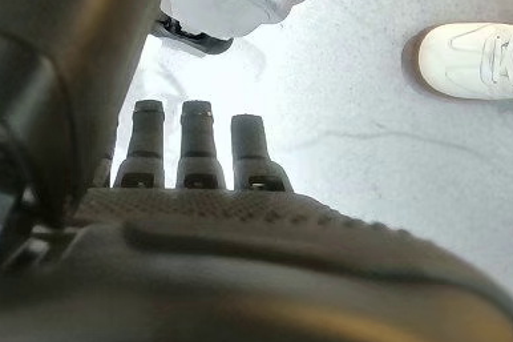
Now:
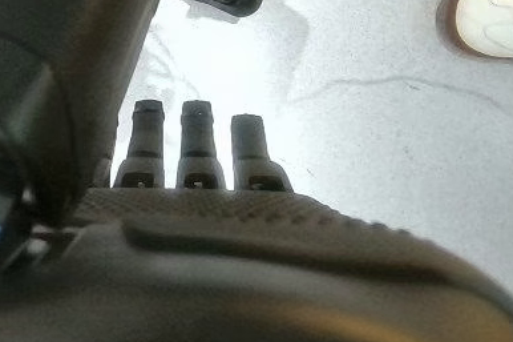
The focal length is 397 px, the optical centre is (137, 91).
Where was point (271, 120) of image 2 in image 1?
hidden
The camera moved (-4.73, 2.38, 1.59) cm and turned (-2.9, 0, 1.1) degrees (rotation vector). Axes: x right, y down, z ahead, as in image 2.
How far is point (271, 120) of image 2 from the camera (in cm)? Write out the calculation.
In image 1: hidden, so can't triangulate
Depth ≈ 74.6 cm
